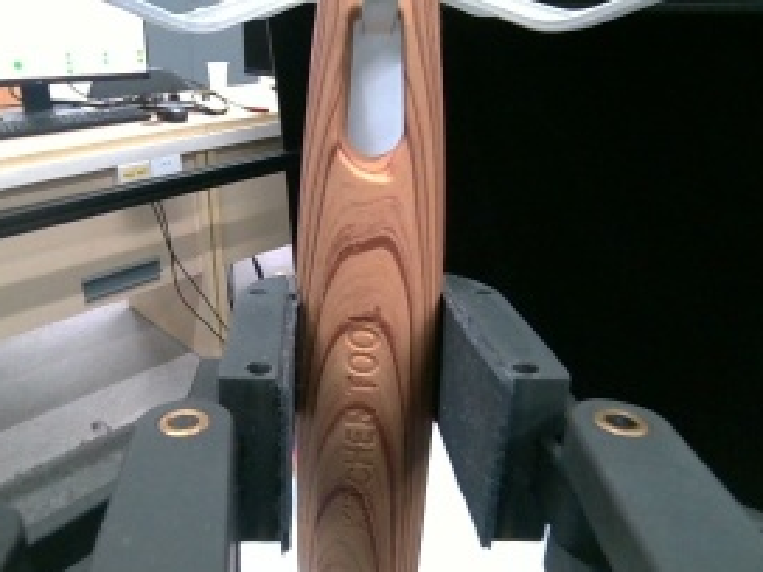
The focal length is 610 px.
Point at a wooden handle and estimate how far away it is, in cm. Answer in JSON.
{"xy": [371, 200], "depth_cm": 9.1}
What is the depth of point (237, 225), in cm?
173.3
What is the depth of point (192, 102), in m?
1.78
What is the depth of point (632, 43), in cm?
78.3
